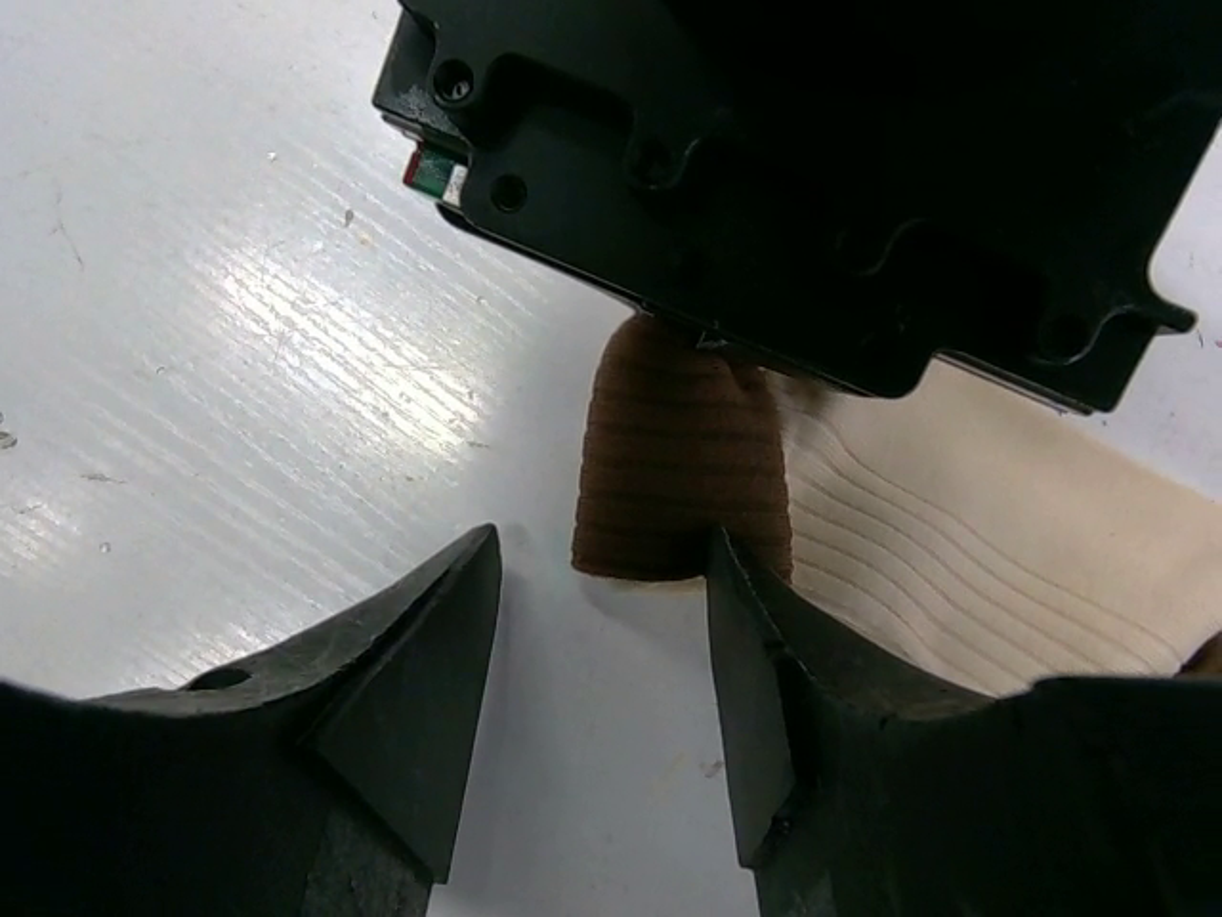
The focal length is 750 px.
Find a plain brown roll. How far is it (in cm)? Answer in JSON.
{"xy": [684, 459], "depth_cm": 14.6}
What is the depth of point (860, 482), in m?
0.182
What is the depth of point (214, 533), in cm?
15.5
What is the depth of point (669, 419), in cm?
14.4
